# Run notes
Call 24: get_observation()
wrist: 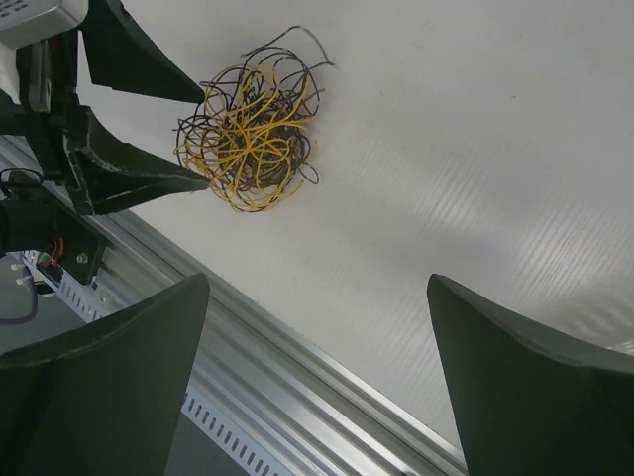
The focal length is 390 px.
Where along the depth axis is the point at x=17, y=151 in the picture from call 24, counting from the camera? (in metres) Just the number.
0.54
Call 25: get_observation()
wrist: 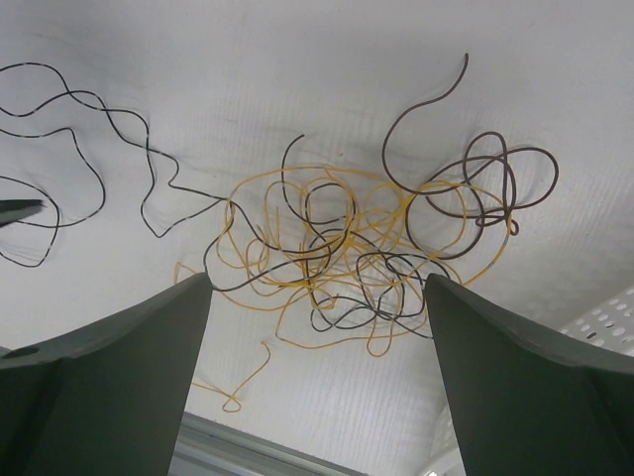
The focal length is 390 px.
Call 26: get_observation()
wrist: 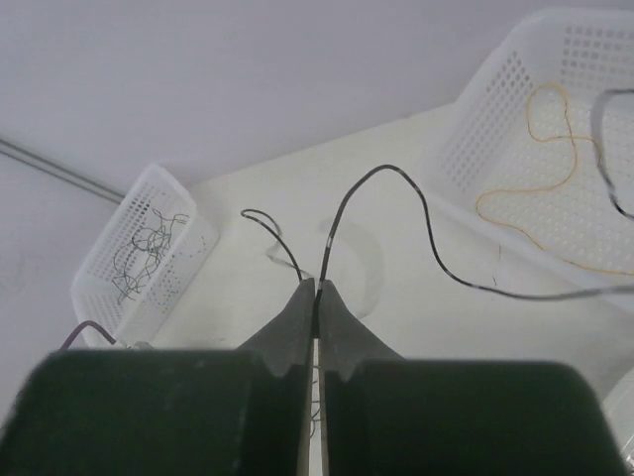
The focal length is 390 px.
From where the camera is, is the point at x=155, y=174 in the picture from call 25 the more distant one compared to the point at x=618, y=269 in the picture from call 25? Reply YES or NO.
YES
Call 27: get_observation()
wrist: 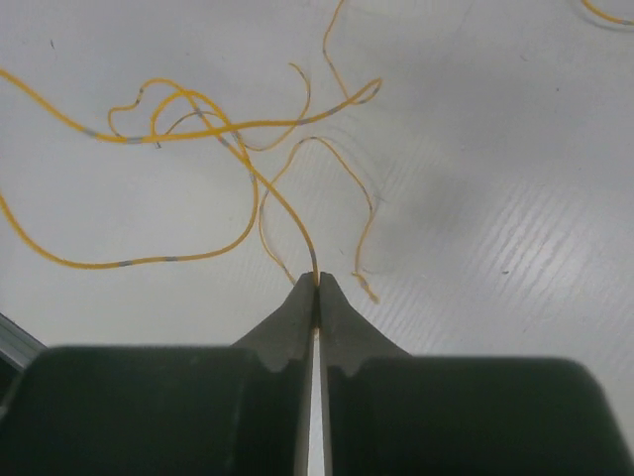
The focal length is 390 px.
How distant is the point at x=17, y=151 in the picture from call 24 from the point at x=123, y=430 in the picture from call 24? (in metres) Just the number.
0.62
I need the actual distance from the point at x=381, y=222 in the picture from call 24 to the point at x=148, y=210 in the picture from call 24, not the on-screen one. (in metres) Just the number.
0.27
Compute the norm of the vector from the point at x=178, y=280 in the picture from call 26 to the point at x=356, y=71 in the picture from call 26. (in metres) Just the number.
0.51
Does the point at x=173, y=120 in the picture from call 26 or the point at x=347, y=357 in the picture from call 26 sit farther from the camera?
point at x=173, y=120 in the picture from call 26
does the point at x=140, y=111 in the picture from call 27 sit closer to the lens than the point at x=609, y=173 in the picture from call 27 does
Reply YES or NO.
NO
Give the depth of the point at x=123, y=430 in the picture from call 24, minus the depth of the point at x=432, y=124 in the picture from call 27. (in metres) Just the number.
-0.15
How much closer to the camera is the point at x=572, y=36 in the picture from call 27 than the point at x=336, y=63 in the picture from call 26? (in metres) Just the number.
0.35
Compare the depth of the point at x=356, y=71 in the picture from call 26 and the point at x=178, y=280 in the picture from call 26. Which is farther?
point at x=178, y=280 in the picture from call 26
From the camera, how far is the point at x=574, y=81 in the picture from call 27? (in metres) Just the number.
0.21
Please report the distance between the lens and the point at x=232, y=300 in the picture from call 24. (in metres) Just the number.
0.41
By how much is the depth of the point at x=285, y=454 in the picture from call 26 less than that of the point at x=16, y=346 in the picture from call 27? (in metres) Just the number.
0.33
